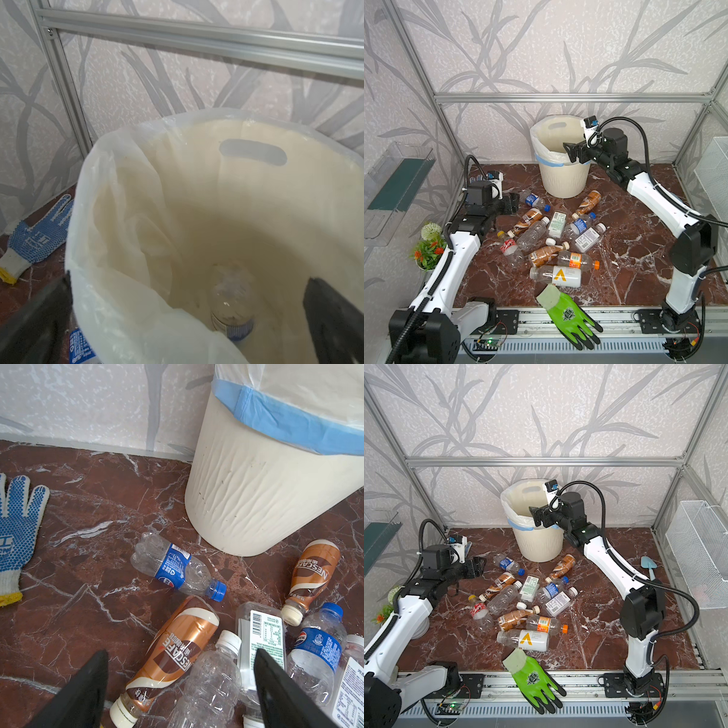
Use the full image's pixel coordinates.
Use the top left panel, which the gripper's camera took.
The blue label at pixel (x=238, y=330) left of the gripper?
Nope.
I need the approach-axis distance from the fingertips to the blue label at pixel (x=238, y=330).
I'd say 5.9 inches.
